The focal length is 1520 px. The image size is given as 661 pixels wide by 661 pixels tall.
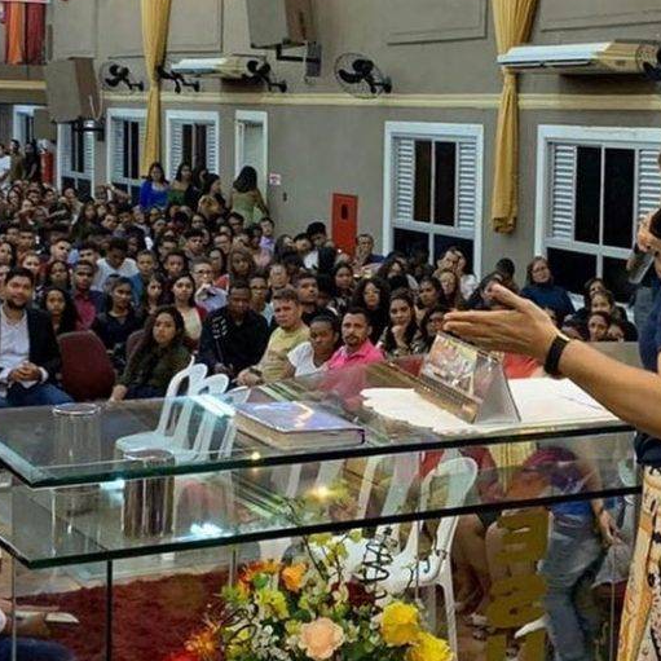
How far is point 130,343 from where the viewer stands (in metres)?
8.64

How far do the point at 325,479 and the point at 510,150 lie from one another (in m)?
10.2

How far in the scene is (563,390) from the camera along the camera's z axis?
2768 mm

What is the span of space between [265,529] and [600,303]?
699 centimetres

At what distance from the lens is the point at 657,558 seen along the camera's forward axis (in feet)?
7.20

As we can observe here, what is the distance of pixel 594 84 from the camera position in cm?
1148

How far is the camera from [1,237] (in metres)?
13.9

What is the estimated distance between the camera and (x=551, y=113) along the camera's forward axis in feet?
39.4

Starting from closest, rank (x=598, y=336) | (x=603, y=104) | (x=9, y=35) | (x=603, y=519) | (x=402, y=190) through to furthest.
1. (x=603, y=519)
2. (x=598, y=336)
3. (x=603, y=104)
4. (x=402, y=190)
5. (x=9, y=35)

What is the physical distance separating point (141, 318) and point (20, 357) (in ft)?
4.62

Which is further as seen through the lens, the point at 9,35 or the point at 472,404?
the point at 9,35

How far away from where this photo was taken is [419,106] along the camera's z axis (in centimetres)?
1373

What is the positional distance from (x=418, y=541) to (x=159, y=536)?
19.2 inches

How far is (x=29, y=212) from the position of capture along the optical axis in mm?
15834

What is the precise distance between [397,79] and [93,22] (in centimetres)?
842

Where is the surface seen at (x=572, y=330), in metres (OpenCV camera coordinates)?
(1.25, 0.00, 7.86)

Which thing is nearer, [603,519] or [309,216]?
[603,519]

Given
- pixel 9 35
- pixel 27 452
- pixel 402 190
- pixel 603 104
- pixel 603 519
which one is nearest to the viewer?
pixel 27 452

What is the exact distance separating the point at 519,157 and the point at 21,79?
11.5 m

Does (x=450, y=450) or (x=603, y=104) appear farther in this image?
(x=603, y=104)

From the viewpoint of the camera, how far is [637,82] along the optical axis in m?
11.1

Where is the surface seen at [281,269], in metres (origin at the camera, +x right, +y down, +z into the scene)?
(-0.34, -0.42, 10.55)

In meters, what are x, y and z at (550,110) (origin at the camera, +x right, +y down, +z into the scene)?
(1.75, -1.75, 12.03)
